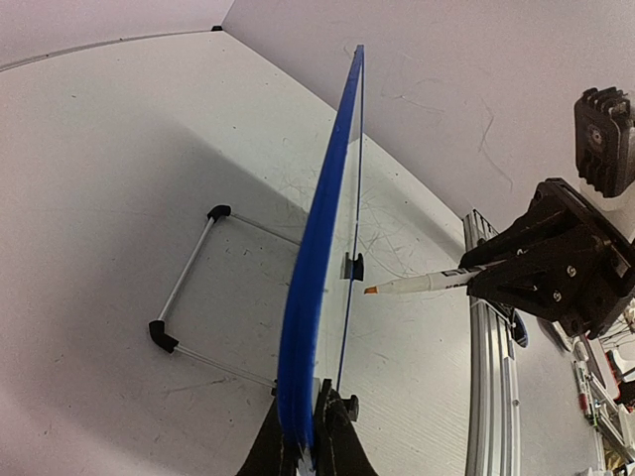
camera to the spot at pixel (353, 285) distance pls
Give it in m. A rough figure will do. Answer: 0.37 m, roughly.
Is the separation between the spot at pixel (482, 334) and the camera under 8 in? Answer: No
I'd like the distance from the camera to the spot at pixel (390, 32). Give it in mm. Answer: 596 mm, roughly.
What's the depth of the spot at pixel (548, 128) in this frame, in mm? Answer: 573 mm, roughly.
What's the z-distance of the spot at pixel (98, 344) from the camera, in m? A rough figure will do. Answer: That's 0.19 m.
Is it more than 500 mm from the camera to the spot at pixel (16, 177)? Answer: No
